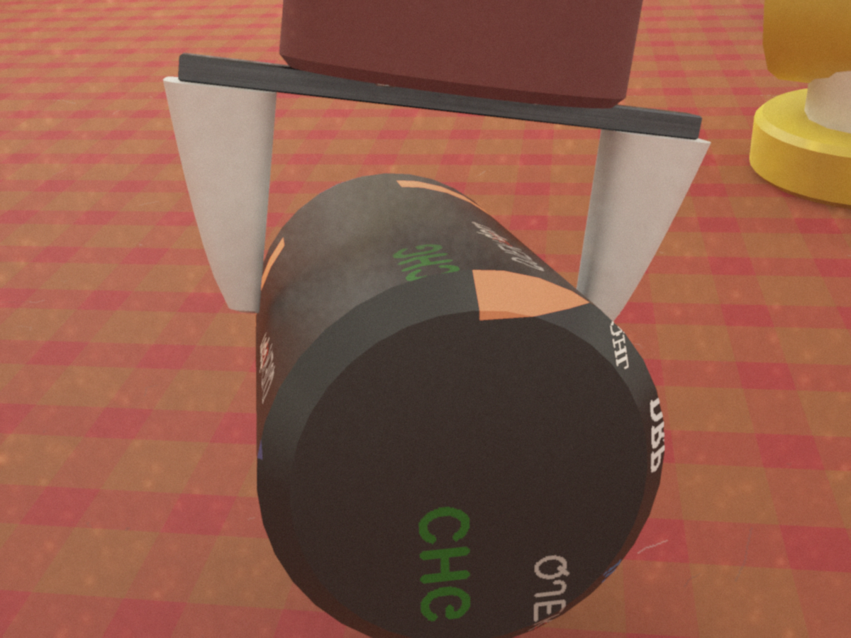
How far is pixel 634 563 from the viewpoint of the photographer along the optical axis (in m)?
0.312

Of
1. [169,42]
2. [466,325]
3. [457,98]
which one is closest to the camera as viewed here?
[466,325]

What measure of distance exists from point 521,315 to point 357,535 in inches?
2.05

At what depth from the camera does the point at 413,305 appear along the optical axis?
0.578 feet

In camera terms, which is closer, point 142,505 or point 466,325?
point 466,325

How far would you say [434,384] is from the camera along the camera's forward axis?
0.179m

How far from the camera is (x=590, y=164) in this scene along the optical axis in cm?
63.1

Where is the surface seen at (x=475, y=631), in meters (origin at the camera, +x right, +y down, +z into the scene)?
(0.010, 0.063, 0.196)

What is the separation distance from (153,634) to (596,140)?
0.480 metres

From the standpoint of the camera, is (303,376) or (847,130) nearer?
(303,376)

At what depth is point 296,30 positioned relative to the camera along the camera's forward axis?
20.9cm

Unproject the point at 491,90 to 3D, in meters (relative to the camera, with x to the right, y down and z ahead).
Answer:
(0.013, -0.045, 0.195)

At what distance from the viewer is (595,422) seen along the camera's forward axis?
0.187m

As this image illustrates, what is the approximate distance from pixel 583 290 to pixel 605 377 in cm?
7.0

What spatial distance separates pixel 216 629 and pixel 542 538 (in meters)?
0.144

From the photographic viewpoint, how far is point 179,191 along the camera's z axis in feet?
2.048

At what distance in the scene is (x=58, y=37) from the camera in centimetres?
104.5
